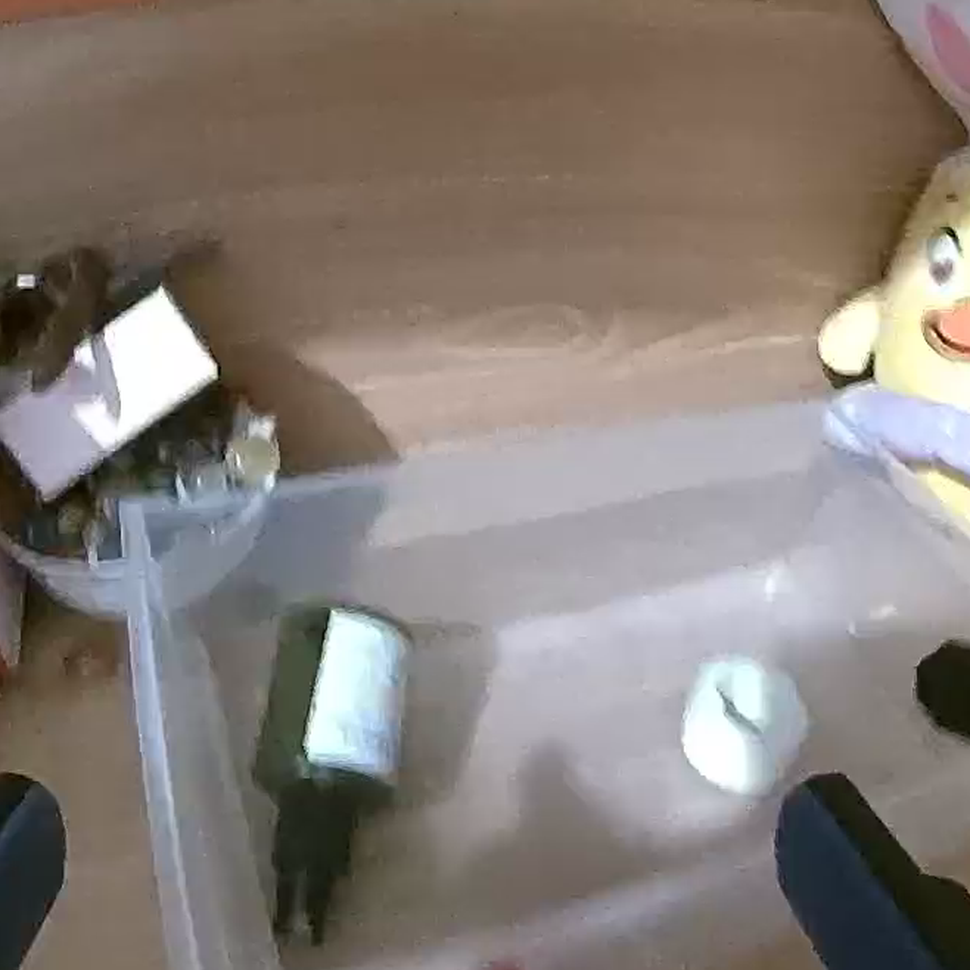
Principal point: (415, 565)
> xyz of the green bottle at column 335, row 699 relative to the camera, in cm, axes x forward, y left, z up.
24.0, 2.3, -4.5
